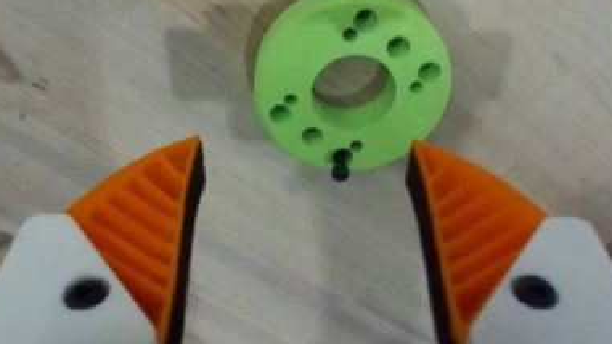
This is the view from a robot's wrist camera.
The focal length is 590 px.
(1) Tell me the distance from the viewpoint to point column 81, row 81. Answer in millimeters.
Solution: 272 millimeters
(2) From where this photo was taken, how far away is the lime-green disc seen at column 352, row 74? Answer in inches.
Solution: 11 inches
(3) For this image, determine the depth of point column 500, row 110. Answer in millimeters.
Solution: 291 millimeters
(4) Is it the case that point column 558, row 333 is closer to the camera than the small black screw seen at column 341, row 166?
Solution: yep
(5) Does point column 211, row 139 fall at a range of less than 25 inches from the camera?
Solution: yep
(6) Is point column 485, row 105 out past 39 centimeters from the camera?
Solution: nope
